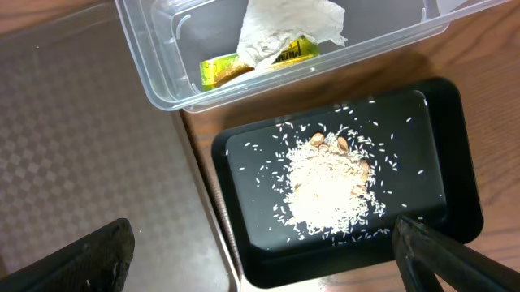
If we only count the gripper's forward direction, how far is the paper at column 280, row 20 from the fingertips?
(a) 11.4 centimetres (b) 24.2 centimetres (c) 51.6 centimetres
Answer: b
sideways offset the paper at column 280, row 20 vs gripper
(a) left: 2.3 centimetres (b) right: 2.3 centimetres
Answer: b
How far ahead along the tool axis is the black tray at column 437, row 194 from the TCP?
(a) 20.1 centimetres (b) 40.9 centimetres
Answer: a
Estimate how far the black tray sits to the left or right of the gripper tips.
(a) right: 22.3 centimetres (b) left: 22.3 centimetres
Answer: a
